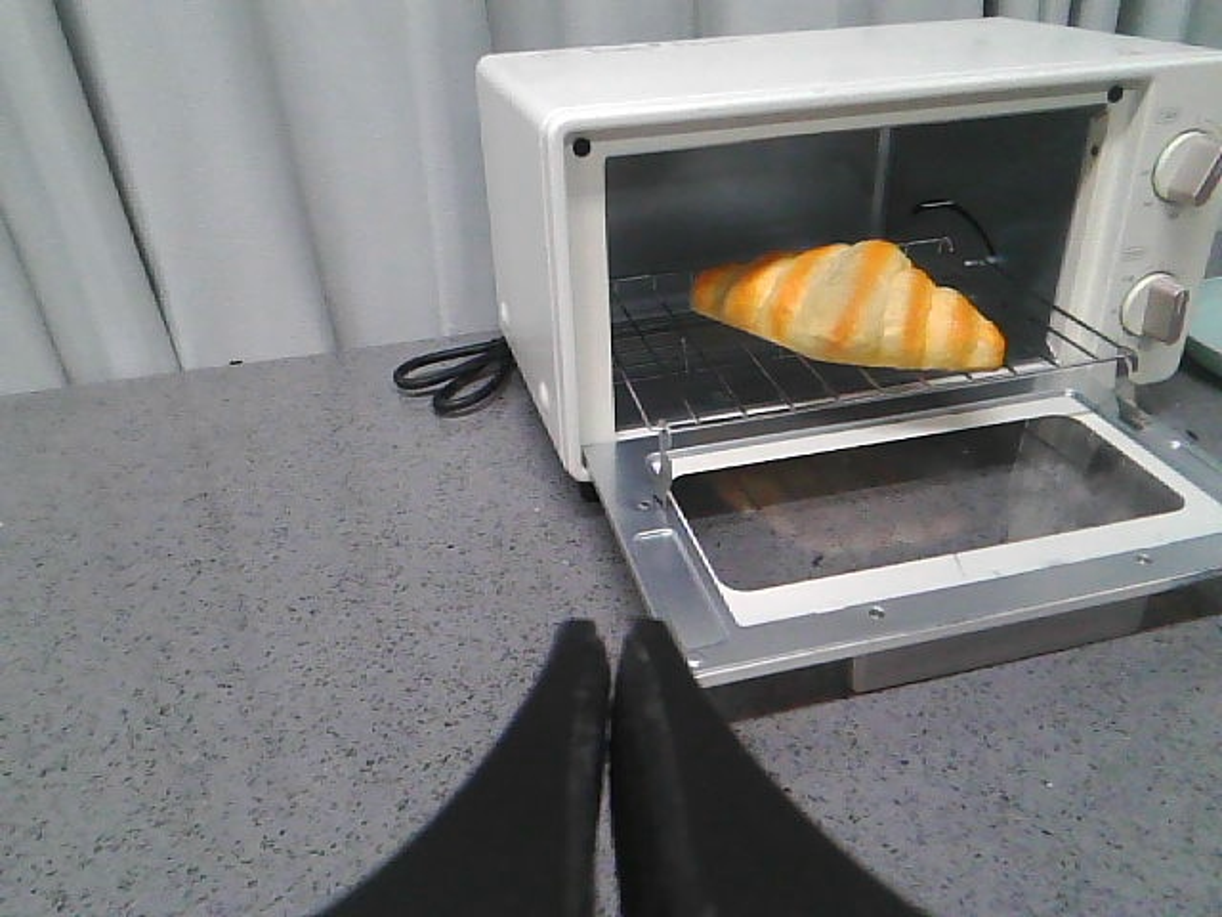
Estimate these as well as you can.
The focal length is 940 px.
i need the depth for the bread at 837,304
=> That's 43.9 centimetres.
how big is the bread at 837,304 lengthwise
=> It comes to about 13.9 centimetres.
